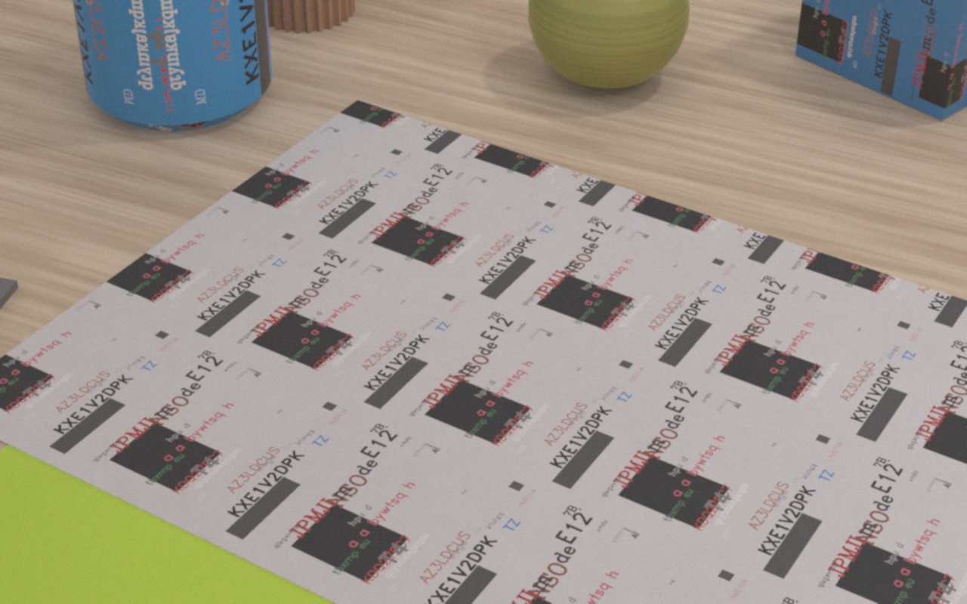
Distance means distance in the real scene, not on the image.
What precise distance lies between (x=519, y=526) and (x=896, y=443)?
11.2cm

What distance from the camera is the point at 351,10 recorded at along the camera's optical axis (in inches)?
26.98

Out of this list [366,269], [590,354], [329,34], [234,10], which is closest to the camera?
[590,354]

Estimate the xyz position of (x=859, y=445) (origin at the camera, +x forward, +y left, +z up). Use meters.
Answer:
(0.478, -0.105, -0.040)

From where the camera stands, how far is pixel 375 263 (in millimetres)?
547

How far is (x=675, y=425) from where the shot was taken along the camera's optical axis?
1.588 ft

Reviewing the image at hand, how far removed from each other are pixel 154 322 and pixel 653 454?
160mm

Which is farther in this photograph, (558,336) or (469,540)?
(558,336)

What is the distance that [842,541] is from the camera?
44.7 centimetres

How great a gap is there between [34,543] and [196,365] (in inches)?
3.20

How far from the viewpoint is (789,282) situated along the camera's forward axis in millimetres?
540

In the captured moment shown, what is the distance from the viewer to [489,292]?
0.535 metres

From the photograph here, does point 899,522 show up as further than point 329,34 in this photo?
No

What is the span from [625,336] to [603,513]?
0.257ft

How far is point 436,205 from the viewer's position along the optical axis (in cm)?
57.5

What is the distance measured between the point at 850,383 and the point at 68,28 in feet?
1.157

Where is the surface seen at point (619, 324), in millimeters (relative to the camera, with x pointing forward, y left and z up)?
(522, -42, -7)

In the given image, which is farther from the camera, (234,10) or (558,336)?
(234,10)

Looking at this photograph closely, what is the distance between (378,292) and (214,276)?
53mm

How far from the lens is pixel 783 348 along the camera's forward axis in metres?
0.513

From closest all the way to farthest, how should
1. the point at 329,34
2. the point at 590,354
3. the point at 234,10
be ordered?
the point at 590,354, the point at 234,10, the point at 329,34

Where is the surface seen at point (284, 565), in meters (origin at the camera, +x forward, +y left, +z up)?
(0.438, 0.051, -0.068)

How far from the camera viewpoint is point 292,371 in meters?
0.503
